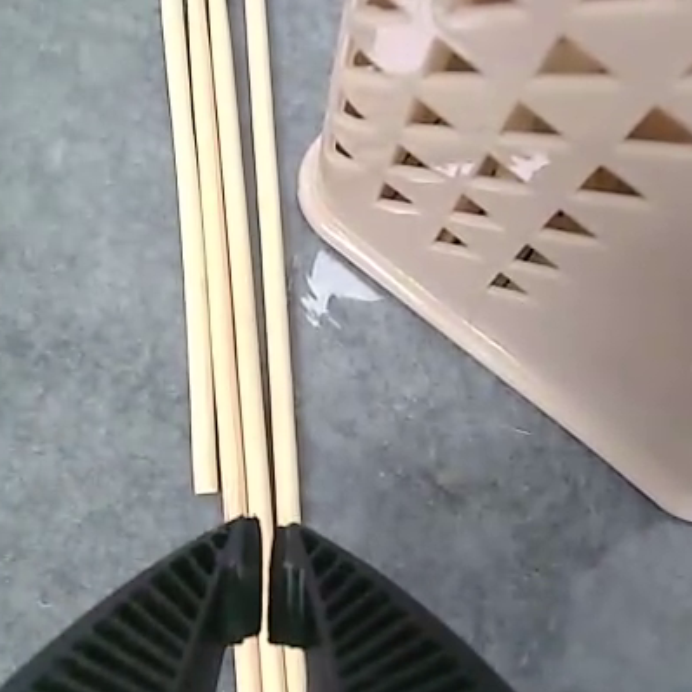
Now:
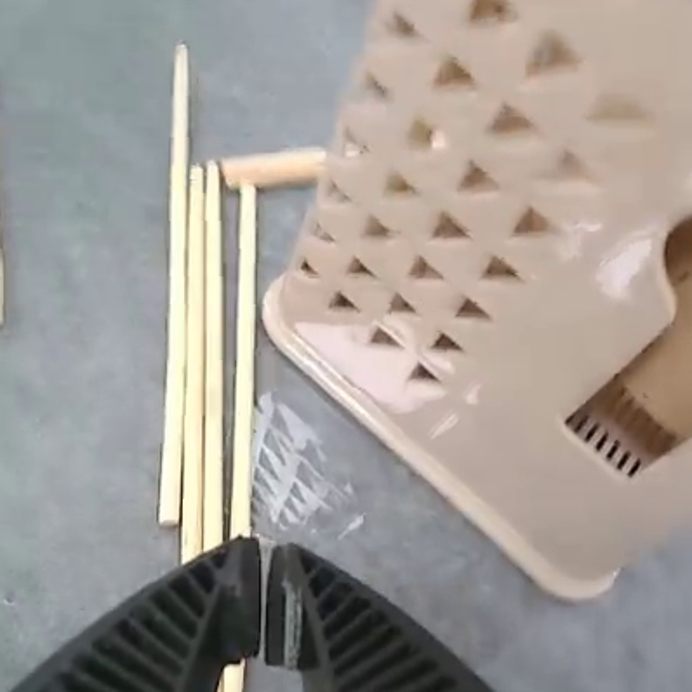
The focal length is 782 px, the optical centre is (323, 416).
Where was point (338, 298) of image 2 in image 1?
[386, 189]
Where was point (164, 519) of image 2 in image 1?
[200, 488]
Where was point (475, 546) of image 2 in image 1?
[580, 469]
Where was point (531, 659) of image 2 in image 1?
[648, 599]
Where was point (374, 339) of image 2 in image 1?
[439, 239]
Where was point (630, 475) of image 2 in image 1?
out of view
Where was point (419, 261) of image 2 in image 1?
[489, 164]
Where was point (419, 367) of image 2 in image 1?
[501, 277]
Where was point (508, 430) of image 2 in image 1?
[623, 360]
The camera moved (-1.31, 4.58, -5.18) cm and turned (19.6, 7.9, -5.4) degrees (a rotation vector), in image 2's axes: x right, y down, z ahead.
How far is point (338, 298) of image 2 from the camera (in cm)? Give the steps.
In image 1: (386, 189)
Lens distortion: small
With the camera's turn undone = (386, 189) rotated by (-19.6, -7.9, 5.4) degrees = (285, 464)
Shift in y = 464 - 298 = 166 px
Pixels from centre = 464 - 416 = 48 px
Depth = (focal length * move down - pixels from centre * move ahead) / shift = (782 * 4.58 - 48 * (-5.18)) / 166 = (3581.56 - (-248.64)) / 166 = 3830.2 / 166 = 23.1 cm
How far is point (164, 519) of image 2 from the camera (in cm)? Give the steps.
In image 1: (200, 488)
Lens distortion: small
With the camera's turn undone = (200, 488) rotated by (-19.6, -7.9, 5.4) degrees = (47, 766)
Shift in y = 766 - 519 = 247 px
Pixels from centre = 766 - 416 = 350 px
Depth = (focal length * move down - pixels from centre * move ahead) / shift = (782 * 4.58 - 350 * (-5.18)) / 247 = (3581.56 - (-1813)) / 247 = 5394.56 / 247 = 21.8 cm
